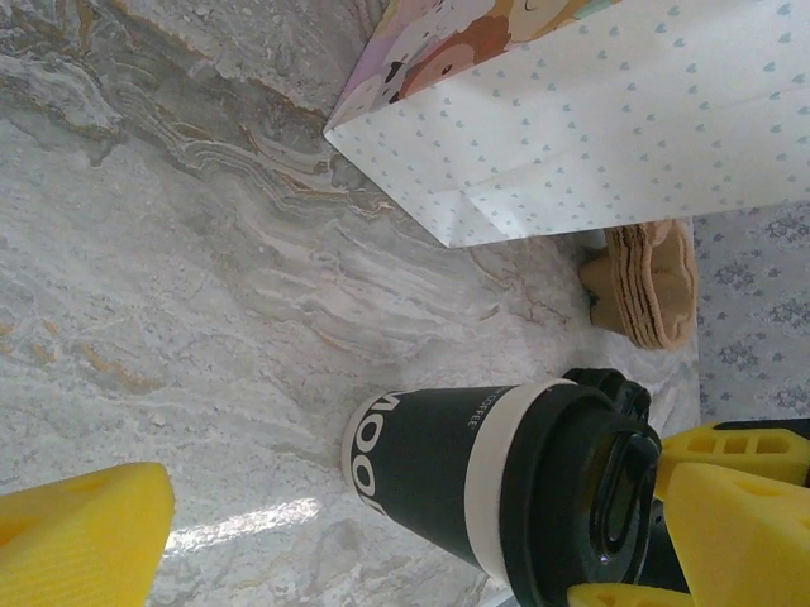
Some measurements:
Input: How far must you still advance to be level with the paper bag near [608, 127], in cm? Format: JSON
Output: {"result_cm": 13.7}
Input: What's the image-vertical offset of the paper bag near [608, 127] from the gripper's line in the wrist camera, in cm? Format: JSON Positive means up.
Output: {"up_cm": 5.1}
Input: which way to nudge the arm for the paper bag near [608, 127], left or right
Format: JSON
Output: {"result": "right"}
